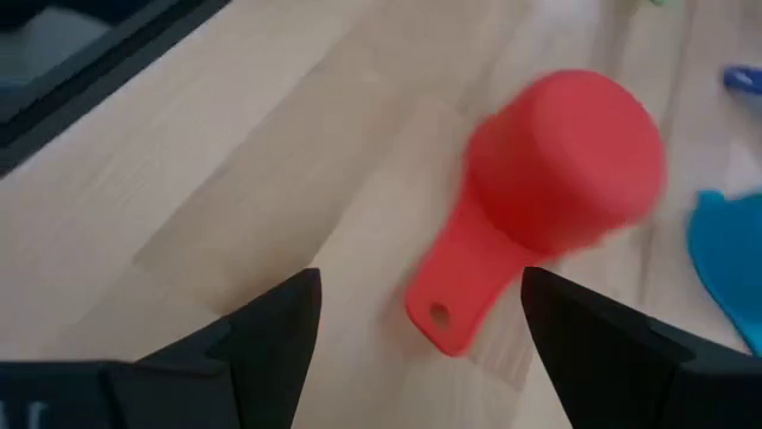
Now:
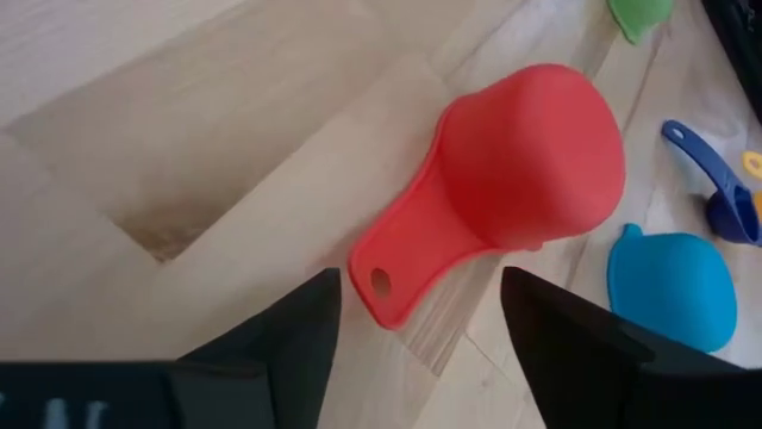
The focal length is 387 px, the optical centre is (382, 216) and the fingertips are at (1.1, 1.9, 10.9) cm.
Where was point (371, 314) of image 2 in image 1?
[435, 346]
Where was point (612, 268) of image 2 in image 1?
[693, 243]
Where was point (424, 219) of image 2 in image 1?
[470, 245]
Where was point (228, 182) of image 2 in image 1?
[292, 254]
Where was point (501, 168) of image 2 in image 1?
[531, 181]
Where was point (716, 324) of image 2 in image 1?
out of view
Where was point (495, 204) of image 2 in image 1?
[535, 214]
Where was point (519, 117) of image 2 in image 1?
[536, 131]
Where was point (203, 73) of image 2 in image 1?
[258, 171]
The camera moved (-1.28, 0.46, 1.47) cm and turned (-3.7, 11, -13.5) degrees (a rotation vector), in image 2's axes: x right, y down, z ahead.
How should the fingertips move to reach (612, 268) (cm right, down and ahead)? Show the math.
Match in image 1: (693, 243)
Lens distortion: small
Corrected for the turn = (693, 243) rotated by (3.7, -11, 13.5) degrees = (575, 271)
Disparity in x = 575 − 612 = -37 px
Pixels from centre = 575 − 382 = 193 px
Depth = (focal length × move right − pixels from centre × move ahead) / disparity = (387 × (-1.28) − 193 × 1.47) / (-37) = (-495.36 − 283.71) / (-37) = -779.07 / (-37) = 21.1 cm
Right of the camera ≈ 12.7 cm
Down from the camera ≈ 2.9 cm
From the fingertips = (right, down, depth) − fingertips = (12.7, 2.9, 21.1) − (1.1, 1.9, 10.9) = (11.6, 1.0, 10.2) cm
Between the fingers? no
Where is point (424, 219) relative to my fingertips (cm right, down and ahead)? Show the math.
Match in image 1: (470, 245)
Lens distortion: small
Corrected for the turn = (470, 245) rotated by (3.7, -11, 13.5) degrees = (389, 230)
Disparity in x = 389 − 424 = -35 px
Pixels from centre = 389 − 382 = 7 px
Depth = (focal length × move right − pixels from centre × move ahead) / disparity = (387 × (-1.28) − 7 × 1.47) / (-35) = (-495.36 − 10.29) / (-35) = -505.65 / (-35) = 14.4 cm
Right of the camera = (x − centre x) × depth / focal length = (424 − 382) × 14.4 / 387 = 1.6 cm
Down from the camera = (y − centre y) × depth / focal length = (219 − 216) × 14.4 / 387 = 0.1 cm
From the fingertips = (right, down, depth) − fingertips = (1.6, 0.1, 14.4) − (1.1, 1.9, 10.9) = (0.5, -1.8, 3.5) cm
Between the fingers? no
